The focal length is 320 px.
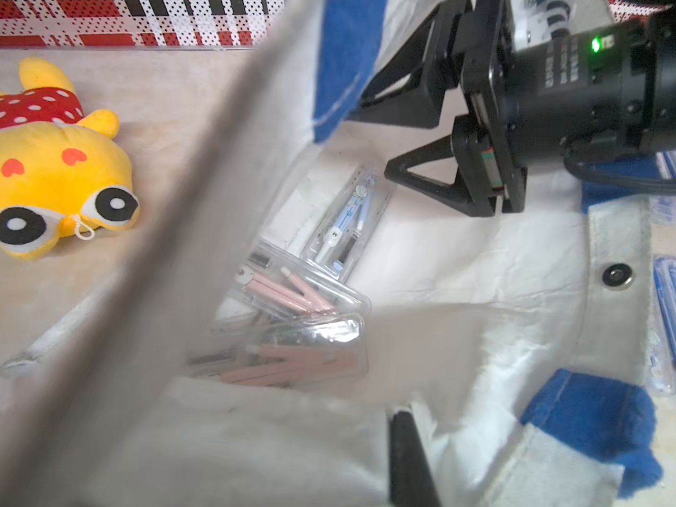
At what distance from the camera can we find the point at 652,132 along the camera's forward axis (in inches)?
4.56

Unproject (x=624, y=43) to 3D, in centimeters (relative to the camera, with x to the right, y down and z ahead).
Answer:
(12.0, -8.3, 11.6)

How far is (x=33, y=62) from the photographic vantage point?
37.3 cm

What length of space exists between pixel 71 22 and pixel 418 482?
27.69 inches

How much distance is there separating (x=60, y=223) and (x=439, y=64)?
0.33m

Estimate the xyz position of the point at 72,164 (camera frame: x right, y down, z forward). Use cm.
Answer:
(-21.4, -6.9, 29.7)

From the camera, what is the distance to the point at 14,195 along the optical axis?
284 millimetres

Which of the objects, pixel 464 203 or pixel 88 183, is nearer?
pixel 464 203

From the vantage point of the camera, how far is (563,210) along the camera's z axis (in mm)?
189

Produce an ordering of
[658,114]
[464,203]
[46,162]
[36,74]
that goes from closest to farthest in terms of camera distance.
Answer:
[658,114] < [464,203] < [46,162] < [36,74]

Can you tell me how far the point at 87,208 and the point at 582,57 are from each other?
1.201ft

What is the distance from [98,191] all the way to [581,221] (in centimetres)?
37.6

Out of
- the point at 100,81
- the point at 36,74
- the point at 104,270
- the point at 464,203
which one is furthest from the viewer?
the point at 100,81

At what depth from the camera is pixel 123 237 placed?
0.34 metres

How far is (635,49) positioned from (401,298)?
0.693 feet

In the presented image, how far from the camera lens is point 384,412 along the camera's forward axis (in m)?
0.08

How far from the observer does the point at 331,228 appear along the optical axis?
0.32 m

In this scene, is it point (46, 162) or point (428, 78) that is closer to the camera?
point (428, 78)

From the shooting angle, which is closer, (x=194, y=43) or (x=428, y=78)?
(x=428, y=78)

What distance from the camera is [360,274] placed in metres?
0.30

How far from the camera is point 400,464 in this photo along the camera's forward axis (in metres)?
0.07

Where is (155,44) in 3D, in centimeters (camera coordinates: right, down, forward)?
(-28.6, -31.3, 55.7)

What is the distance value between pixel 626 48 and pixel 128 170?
0.39m
